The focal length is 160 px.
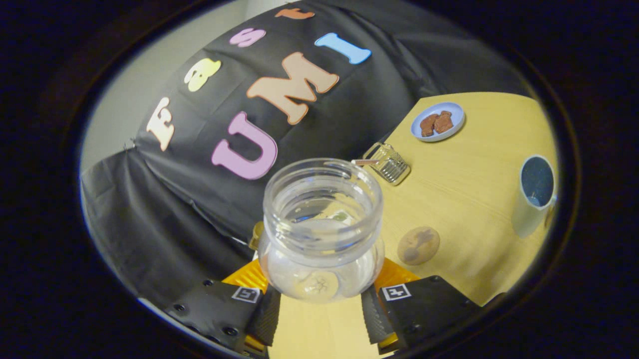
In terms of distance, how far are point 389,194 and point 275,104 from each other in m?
0.581

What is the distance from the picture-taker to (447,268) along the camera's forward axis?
0.594ft

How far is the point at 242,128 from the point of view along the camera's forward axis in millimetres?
589

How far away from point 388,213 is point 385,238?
0.238 ft

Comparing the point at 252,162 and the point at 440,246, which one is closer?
the point at 440,246

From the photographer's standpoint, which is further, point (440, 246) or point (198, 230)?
point (198, 230)

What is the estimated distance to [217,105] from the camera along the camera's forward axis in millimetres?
527

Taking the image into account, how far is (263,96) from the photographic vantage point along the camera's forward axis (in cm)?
55.7

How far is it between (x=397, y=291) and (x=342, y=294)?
0.034m

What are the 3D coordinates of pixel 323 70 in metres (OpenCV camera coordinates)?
(-0.002, -0.589, 0.553)

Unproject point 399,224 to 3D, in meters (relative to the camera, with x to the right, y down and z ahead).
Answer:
(0.167, 0.098, 0.329)

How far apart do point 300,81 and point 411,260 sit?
2.590 feet

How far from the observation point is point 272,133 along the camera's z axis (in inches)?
24.54

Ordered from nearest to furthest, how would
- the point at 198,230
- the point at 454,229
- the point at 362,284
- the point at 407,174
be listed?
the point at 362,284 < the point at 454,229 < the point at 407,174 < the point at 198,230

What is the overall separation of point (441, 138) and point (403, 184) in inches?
8.13

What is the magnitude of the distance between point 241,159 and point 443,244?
74.8 centimetres

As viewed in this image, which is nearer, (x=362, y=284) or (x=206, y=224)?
(x=362, y=284)

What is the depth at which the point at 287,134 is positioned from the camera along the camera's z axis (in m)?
0.636

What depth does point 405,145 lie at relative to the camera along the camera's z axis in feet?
1.636

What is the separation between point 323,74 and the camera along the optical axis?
561 millimetres

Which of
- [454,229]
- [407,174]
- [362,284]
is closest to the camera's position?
[362,284]

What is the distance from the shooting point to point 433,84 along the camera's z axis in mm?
618

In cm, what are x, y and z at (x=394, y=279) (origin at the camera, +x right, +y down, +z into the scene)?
(4.7, 7.1, 8.4)
